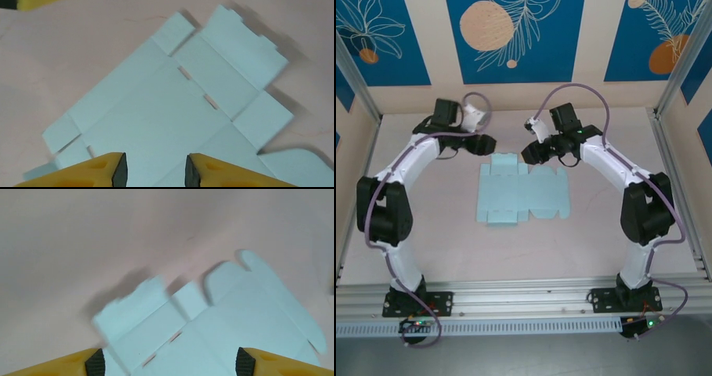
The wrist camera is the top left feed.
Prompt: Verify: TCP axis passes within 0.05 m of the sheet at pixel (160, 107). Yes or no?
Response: no

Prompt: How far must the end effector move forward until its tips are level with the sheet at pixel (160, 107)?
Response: 16.8 cm

